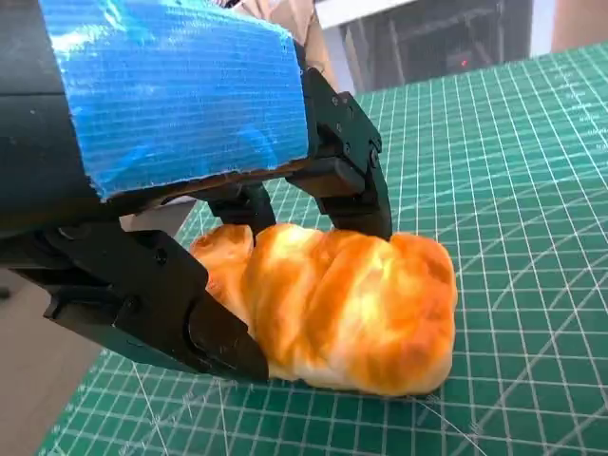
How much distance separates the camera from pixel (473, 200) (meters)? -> Around 0.190 m
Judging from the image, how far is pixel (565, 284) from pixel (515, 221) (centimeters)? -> Around 3.9 cm
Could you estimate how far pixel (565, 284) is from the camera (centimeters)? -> Around 14.1 cm
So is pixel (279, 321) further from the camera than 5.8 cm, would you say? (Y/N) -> Y
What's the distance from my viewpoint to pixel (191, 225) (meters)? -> Around 0.263 m
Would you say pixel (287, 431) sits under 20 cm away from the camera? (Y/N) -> Y
